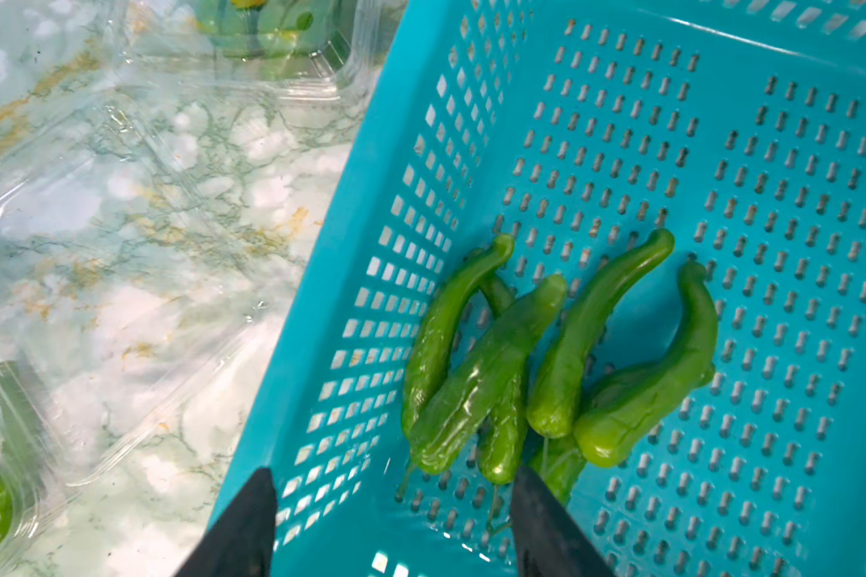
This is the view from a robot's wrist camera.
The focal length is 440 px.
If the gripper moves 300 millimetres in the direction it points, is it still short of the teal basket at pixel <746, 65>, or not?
no
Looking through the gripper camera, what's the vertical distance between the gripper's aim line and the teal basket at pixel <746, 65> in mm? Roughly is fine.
65 millimetres up
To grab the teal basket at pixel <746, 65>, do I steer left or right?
right
